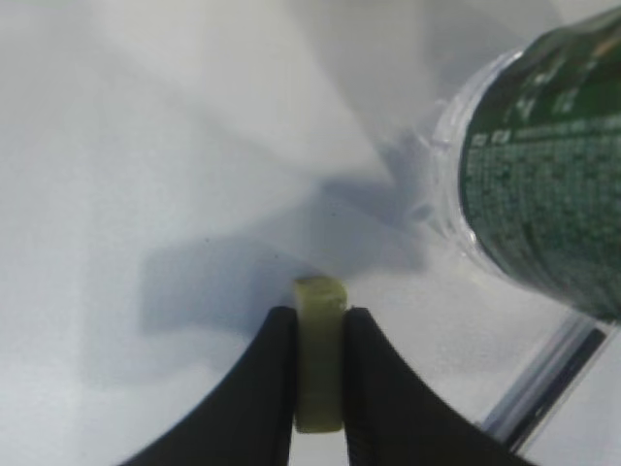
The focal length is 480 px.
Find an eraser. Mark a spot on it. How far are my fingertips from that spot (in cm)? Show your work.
Where the fingertips would meet: at (319, 343), depth ≈ 12.0 cm
Eraser: at (320, 364), depth ≈ 11.0 cm
Ahead = object depth - fingertip depth = 11.0 - 12.0 = -1.0 cm
Right of the fingertips ≈ 0.0 cm
Down from the fingertips ≈ 0.2 cm
Straight-line distance = √(ahead² + right² + down²) = √((-1.0)² + 0.0² + 0.2²) = 1.0 cm
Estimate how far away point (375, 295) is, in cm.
13.2
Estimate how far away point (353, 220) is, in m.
0.13
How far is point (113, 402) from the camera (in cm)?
12.7
